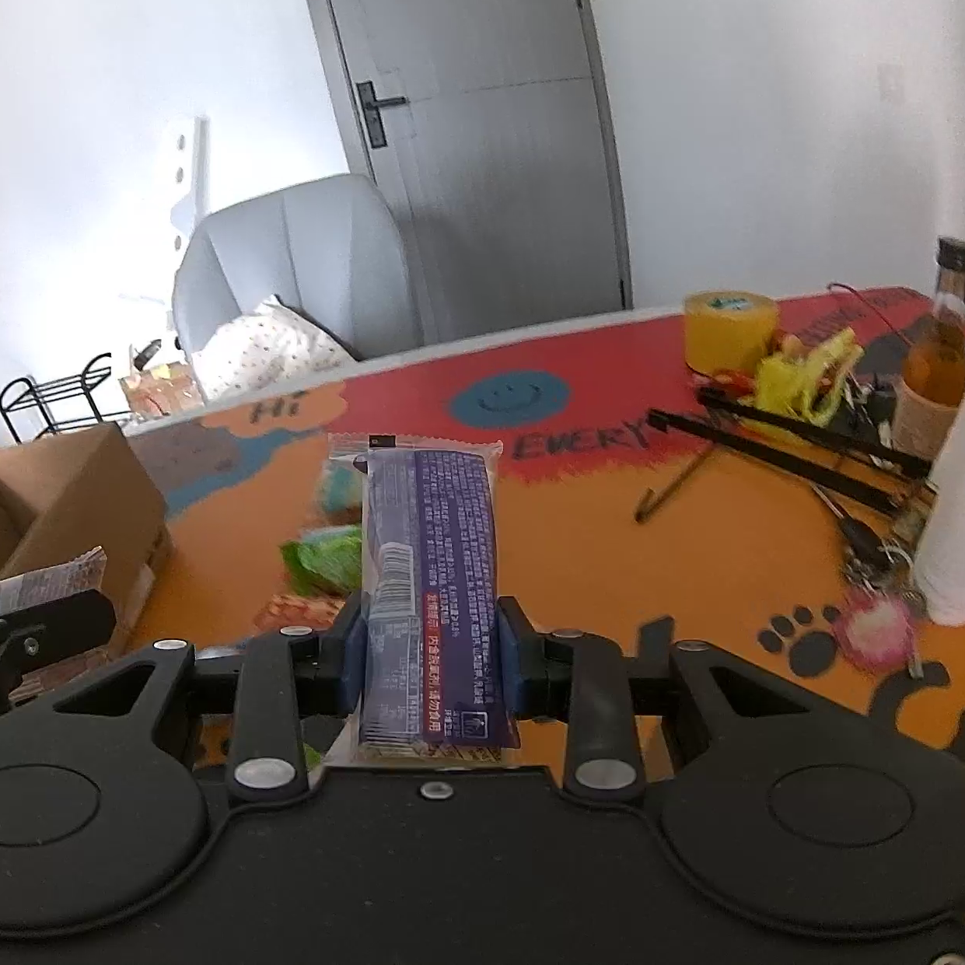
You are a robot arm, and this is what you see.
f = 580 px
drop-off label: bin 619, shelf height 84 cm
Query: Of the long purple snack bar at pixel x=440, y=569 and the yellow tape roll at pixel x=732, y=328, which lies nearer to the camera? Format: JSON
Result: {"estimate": "long purple snack bar"}
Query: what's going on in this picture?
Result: a black gripper is holding a purple wrapped packet over a colourful painted table, with a chair and a grey door behind it.
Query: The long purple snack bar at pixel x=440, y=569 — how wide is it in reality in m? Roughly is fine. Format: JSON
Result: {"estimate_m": 0.03}
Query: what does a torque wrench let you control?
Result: it lets you control how tightly a bolt or nut is turned.
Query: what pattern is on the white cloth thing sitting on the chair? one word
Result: spots
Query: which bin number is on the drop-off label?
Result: the label says bin 619.
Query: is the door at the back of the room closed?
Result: yes, the grey door is shut.
